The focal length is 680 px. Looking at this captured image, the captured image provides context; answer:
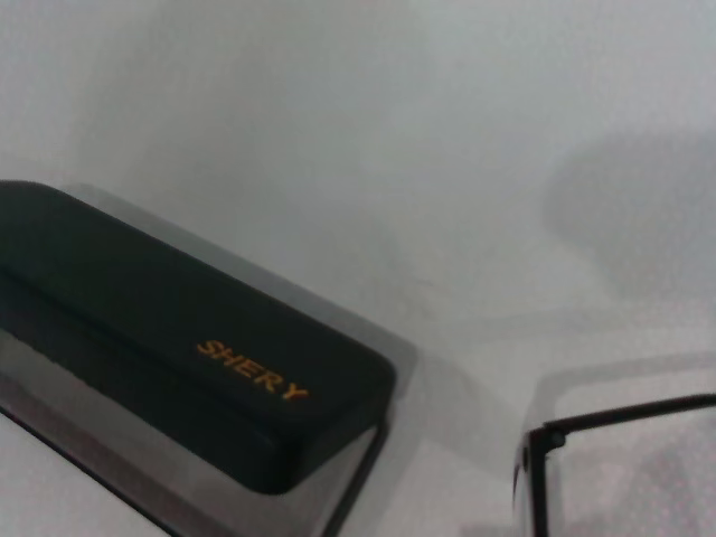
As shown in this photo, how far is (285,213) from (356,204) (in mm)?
27

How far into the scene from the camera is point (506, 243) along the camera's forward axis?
21.9cm

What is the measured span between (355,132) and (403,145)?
0.019m

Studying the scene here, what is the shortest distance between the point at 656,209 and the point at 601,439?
0.070 metres

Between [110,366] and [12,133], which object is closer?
[110,366]

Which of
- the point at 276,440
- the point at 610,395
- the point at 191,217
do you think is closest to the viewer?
the point at 276,440

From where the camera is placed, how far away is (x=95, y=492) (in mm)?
247

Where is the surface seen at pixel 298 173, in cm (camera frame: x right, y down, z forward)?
(-2.5, -3.6, 24.8)

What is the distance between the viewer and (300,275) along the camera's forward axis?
0.236 m

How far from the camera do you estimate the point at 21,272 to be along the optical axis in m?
0.185

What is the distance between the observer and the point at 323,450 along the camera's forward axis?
6.35 inches

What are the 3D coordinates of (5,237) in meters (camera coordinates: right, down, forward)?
(-0.106, -0.010, 0.201)

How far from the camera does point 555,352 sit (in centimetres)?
20.5

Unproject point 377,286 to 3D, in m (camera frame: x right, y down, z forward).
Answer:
(0.004, 0.005, 0.227)

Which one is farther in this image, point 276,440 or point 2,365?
point 2,365

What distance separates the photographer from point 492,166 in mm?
227

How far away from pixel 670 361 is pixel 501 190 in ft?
0.241

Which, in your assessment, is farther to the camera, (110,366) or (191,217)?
(191,217)

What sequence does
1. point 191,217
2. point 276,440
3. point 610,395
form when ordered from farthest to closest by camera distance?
point 191,217 → point 610,395 → point 276,440

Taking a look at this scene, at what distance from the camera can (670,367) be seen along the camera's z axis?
195 millimetres

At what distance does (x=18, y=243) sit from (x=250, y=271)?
76mm

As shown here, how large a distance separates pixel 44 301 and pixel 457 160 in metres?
0.132

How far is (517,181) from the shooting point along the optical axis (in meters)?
0.224
